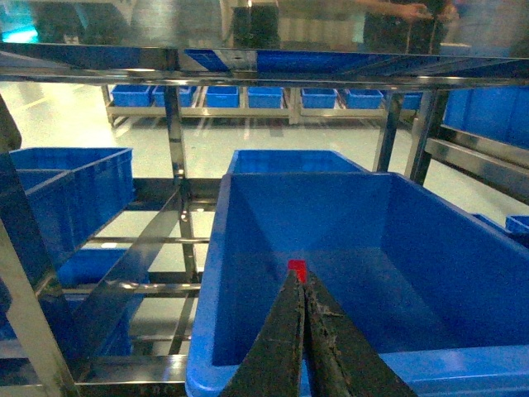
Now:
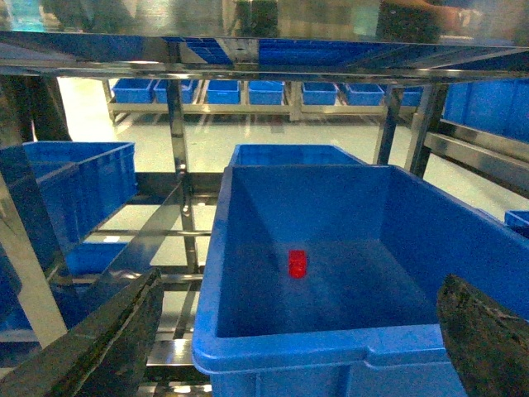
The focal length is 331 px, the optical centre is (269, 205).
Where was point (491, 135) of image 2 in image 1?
[492, 141]
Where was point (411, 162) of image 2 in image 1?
[411, 167]
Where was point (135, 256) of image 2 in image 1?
[133, 264]
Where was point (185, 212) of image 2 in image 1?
[184, 218]
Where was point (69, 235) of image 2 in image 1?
[64, 244]
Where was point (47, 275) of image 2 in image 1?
[36, 290]
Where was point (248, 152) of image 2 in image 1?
[247, 157]
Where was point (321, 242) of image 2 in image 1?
[321, 251]
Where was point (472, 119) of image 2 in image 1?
[472, 124]
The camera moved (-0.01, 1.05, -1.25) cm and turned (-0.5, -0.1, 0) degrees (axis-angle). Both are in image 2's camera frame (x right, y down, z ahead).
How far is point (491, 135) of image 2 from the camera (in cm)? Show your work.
In image 1: (492, 141)
Lens distortion: small
With the camera's turn undone = (492, 141) rotated by (0.5, 0.1, 0) degrees = (493, 138)
Disparity in y = 138 - 135 = 3 px, too small to triangulate
Depth by eye ≈ 83.1 cm
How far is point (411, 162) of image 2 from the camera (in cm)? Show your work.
In image 1: (411, 167)
Lens distortion: small
With the camera's turn undone = (411, 167) rotated by (0.5, 0.1, 0) degrees = (412, 164)
Disparity in y = 164 - 162 = 2 px, too small to triangulate
Depth by eye ≈ 107.2 cm
